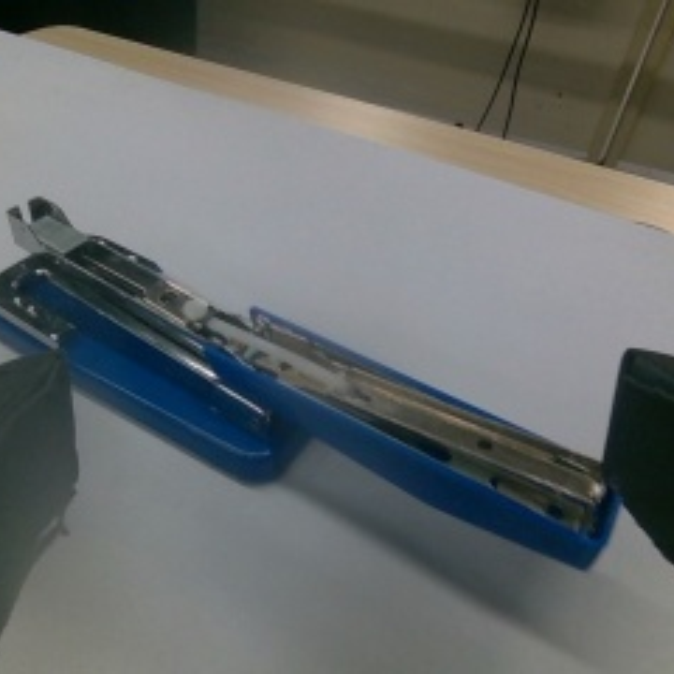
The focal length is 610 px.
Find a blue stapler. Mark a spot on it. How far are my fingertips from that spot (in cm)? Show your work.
Where the fingertips would meet: pixel (331, 371), depth ≈ 11.2 cm
Blue stapler: pixel (240, 386), depth ≈ 18.1 cm
Forward = object depth - fingertip depth = 18.1 - 11.2 = 6.9 cm
Right of the fingertips ≈ -2.1 cm
Down from the fingertips ≈ 0.8 cm
Distance = sqrt(forward^2 + right^2 + down^2) = sqrt(6.9^2 + (-2.1)^2 + 0.8^2) = 7.3 cm
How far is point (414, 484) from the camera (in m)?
0.16
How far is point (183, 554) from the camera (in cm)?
16.5
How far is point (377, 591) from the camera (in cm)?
15.9
